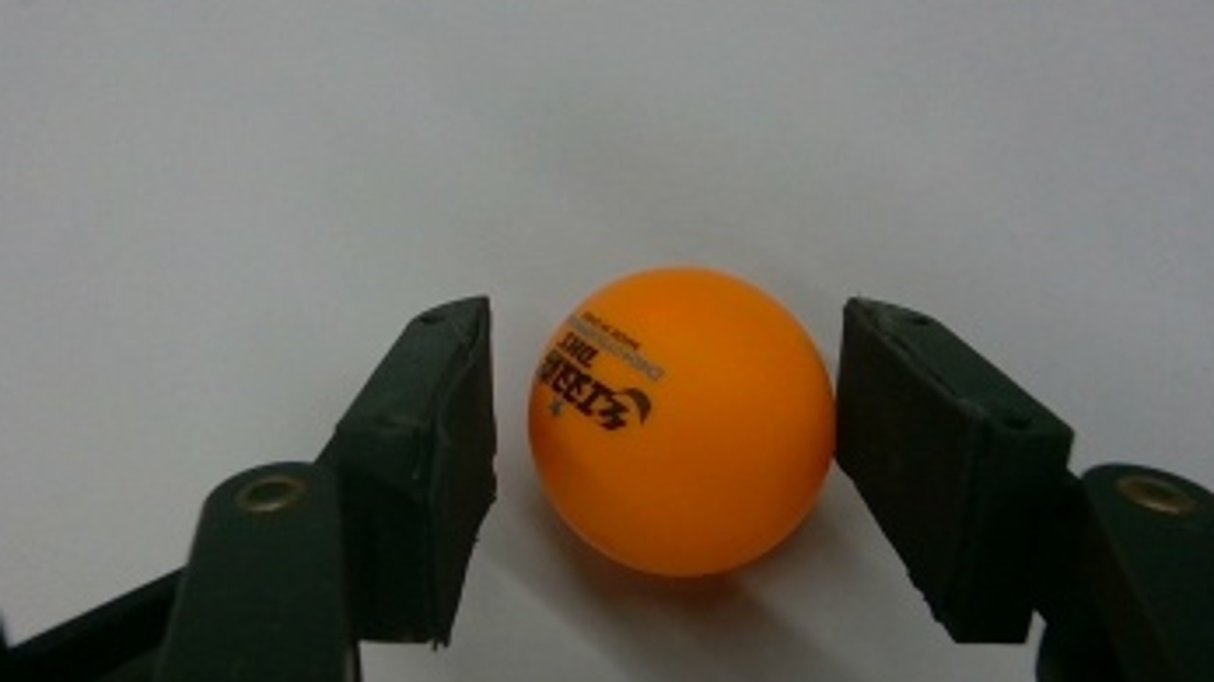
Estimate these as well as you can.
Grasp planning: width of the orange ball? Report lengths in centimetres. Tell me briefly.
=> Something like 3.4cm.
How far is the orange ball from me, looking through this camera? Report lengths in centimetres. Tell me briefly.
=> Maybe 7.9cm.
